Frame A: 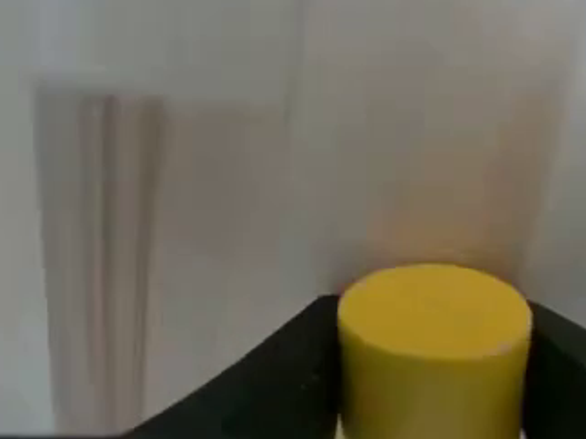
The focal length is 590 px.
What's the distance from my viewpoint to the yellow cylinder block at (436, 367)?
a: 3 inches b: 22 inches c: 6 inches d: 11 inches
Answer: a: 3 inches
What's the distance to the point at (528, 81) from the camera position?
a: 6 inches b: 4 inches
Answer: b: 4 inches
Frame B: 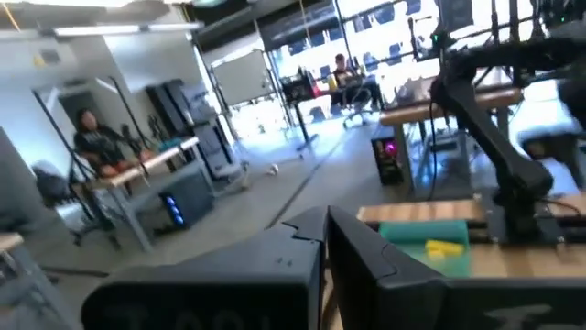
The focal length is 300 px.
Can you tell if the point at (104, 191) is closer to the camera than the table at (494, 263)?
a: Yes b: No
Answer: b: No
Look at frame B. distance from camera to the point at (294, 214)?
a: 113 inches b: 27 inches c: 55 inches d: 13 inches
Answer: a: 113 inches
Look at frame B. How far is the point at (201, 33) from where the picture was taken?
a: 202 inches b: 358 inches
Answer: a: 202 inches
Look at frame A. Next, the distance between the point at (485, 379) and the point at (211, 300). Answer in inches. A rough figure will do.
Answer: 2 inches
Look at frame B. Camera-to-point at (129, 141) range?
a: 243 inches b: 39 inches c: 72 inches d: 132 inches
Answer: d: 132 inches
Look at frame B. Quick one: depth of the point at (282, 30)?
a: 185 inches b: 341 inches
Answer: a: 185 inches
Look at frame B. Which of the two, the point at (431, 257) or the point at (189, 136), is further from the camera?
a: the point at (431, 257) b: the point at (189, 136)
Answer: b: the point at (189, 136)
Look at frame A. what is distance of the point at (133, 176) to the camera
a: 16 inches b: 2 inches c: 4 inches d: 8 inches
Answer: c: 4 inches
